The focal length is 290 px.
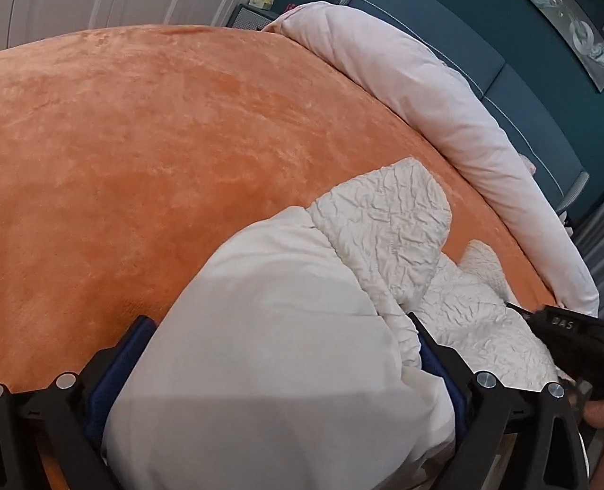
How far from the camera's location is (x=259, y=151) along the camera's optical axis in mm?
205

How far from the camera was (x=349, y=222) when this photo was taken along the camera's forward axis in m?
0.13

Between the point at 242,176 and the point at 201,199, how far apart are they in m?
0.04

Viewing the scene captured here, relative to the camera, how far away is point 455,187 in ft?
1.78

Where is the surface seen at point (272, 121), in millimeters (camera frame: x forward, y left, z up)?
(250, 26, 113)

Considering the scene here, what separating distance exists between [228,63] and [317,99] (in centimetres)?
13.8

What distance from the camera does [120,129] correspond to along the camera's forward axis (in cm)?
14.0

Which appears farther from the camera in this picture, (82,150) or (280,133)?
(280,133)

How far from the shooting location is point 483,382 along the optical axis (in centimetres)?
6.6

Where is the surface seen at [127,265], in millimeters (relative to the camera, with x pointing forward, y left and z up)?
(101, 69, -9)

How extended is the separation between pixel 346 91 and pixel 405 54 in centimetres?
28.5

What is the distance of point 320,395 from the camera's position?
6.7 centimetres

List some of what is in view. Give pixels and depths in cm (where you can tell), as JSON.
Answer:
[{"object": "bed", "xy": [83, 148], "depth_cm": 11.8}, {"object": "blue headboard", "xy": [509, 77]}]

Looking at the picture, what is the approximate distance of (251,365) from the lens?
72 millimetres

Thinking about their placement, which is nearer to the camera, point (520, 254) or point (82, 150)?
point (82, 150)

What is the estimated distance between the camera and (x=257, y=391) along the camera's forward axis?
6.6cm

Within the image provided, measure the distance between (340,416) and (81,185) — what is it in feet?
0.46

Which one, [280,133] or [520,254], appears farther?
[520,254]
